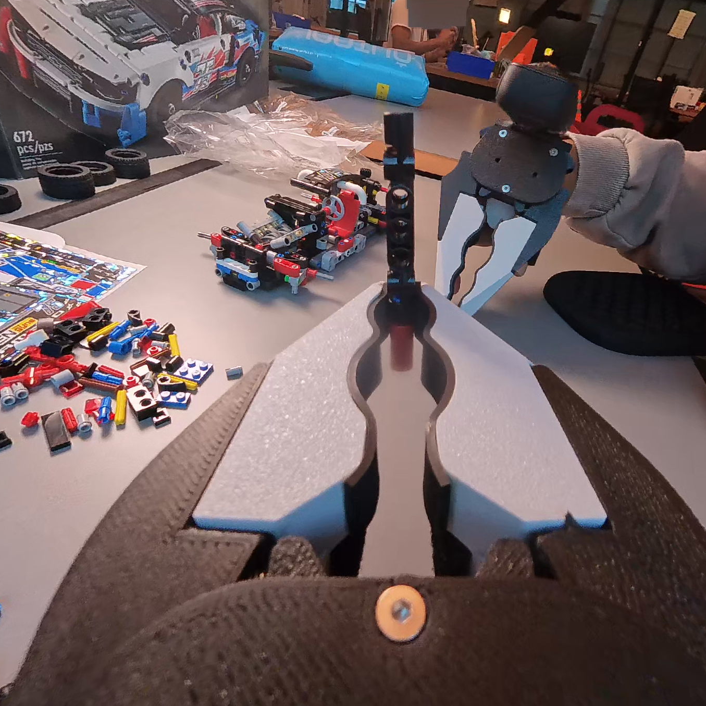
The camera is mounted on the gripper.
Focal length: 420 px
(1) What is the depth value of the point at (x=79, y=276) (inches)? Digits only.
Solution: 13.4
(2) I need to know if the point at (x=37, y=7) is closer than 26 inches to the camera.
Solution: yes
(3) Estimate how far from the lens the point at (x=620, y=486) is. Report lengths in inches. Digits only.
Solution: 2.6
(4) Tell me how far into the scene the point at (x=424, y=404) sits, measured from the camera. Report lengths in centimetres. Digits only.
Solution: 27.4
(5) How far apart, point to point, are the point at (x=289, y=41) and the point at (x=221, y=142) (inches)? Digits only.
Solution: 26.2
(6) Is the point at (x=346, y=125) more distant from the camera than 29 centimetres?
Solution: yes
